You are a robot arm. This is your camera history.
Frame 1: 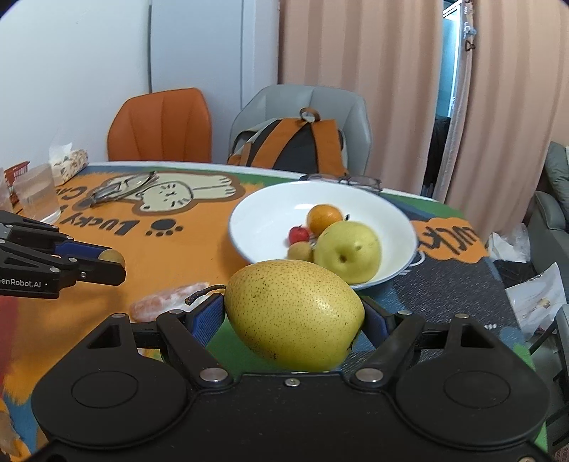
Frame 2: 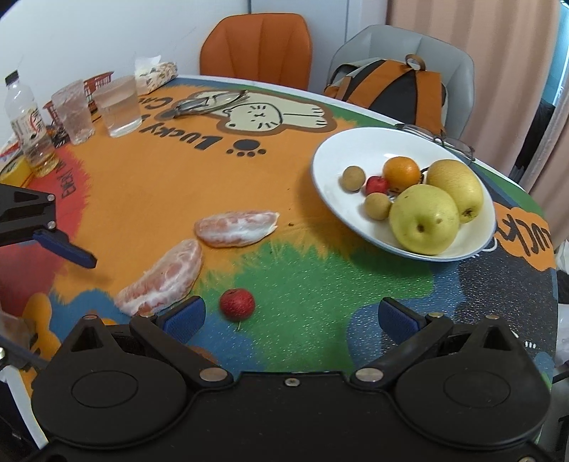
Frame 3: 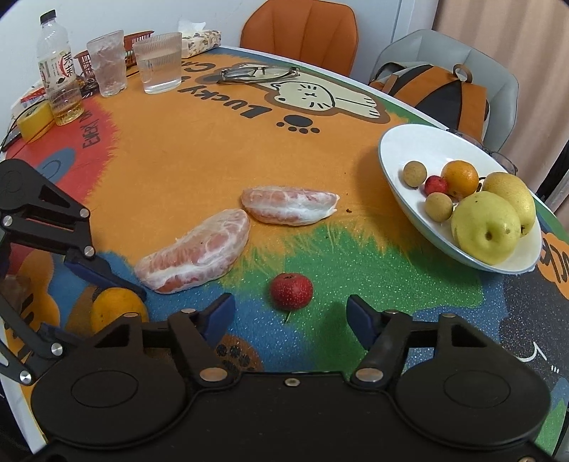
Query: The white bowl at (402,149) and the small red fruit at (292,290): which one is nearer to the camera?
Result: That would be the small red fruit.
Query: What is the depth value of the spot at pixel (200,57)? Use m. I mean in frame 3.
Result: Roughly 0.502 m from the viewpoint.
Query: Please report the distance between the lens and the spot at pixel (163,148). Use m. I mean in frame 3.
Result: About 0.261 m.
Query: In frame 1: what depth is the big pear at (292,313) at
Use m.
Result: I'd say 0.104 m.
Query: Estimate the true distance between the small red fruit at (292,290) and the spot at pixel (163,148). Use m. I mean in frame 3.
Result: About 0.222 m.
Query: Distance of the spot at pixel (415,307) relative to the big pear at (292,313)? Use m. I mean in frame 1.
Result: Looks like 0.179 m.
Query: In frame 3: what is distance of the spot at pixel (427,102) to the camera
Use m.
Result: Maybe 0.544 m.
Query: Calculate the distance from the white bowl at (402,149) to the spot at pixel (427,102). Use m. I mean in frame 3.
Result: roughly 0.441 m
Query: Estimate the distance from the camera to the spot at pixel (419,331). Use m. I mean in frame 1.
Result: Depth: 0.077 m.
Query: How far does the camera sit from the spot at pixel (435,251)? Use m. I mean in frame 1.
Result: Somewhere near 0.307 m.
